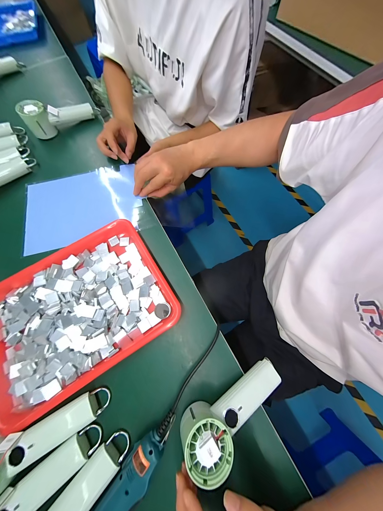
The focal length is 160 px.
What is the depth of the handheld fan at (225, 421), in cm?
25.1
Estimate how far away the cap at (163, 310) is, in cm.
31.0
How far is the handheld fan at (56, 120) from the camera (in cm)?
45.4
